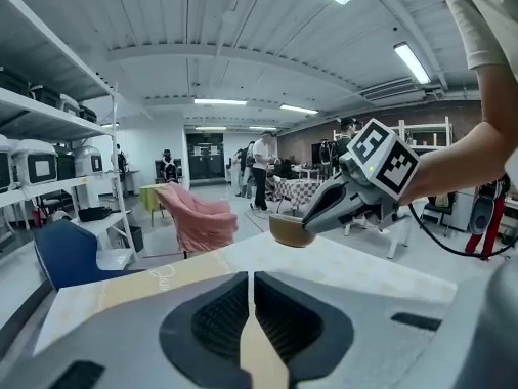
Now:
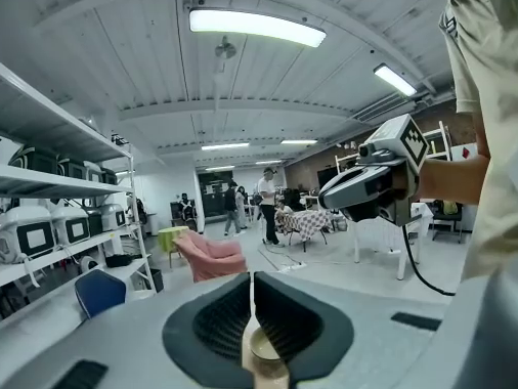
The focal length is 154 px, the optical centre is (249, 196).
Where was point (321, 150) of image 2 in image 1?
[319, 124]
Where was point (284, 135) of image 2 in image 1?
[284, 100]
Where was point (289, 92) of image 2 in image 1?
[299, 51]
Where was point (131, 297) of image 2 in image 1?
[107, 257]
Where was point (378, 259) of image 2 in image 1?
[367, 236]
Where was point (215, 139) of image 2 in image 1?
[210, 94]
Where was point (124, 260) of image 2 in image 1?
[99, 213]
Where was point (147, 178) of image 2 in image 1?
[132, 133]
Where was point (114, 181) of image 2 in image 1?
[93, 121]
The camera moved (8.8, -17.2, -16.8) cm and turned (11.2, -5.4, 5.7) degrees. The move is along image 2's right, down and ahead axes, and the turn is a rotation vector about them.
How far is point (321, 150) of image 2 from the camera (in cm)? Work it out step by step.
Match in image 1: (319, 124)
Lens distortion: too large to triangulate
Depth ≈ 509.5 cm
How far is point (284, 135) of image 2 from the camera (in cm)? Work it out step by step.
Match in image 1: (284, 100)
Lens distortion: too large to triangulate
Depth ≈ 471.1 cm
